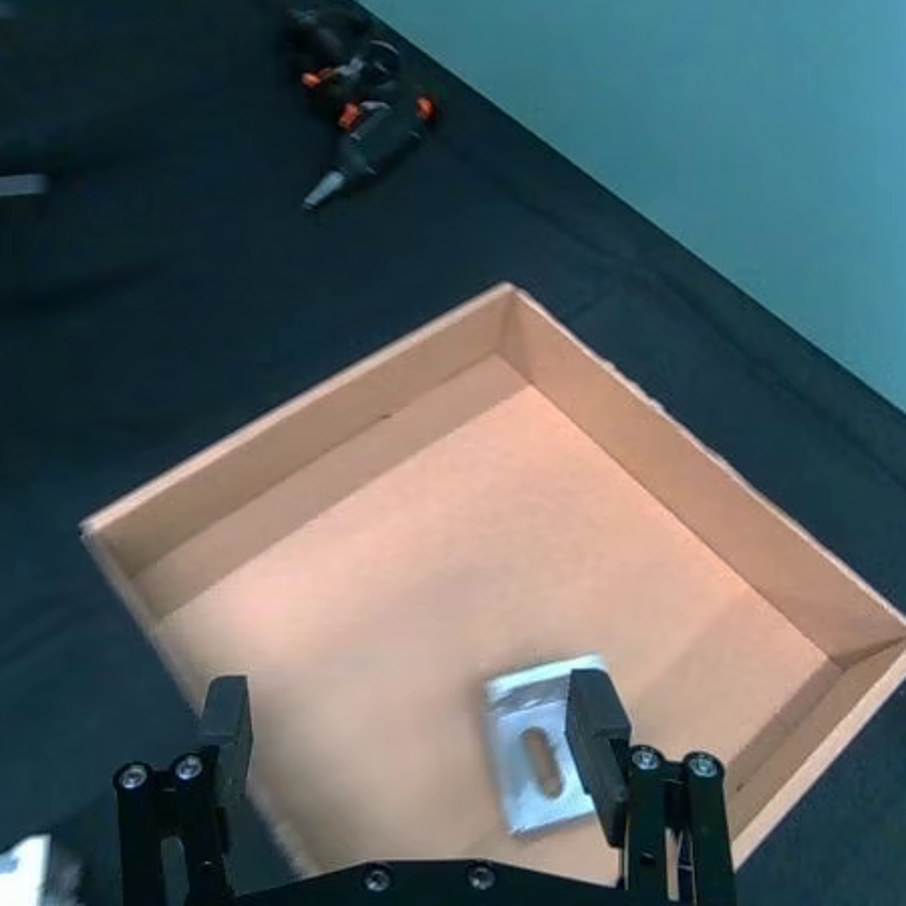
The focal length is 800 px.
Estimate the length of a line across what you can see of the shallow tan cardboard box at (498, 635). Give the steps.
Actual span ~ 20.5 cm
Edges: (255, 795), (740, 477)
Span in pixels = sqrt((740 - 255)**2 + (795 - 477)**2) = 580 px
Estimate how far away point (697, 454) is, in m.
0.298
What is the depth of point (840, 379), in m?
0.370
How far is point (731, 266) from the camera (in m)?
0.724
